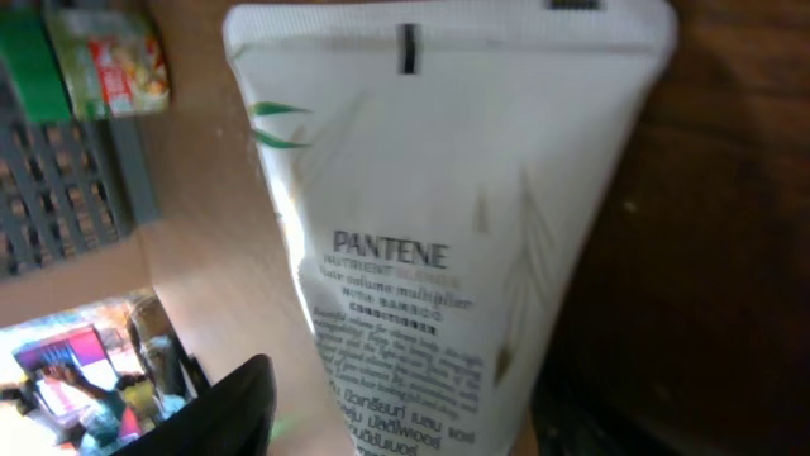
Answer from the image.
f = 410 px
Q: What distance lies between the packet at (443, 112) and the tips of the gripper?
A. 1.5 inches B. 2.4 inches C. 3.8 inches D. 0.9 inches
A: B. 2.4 inches
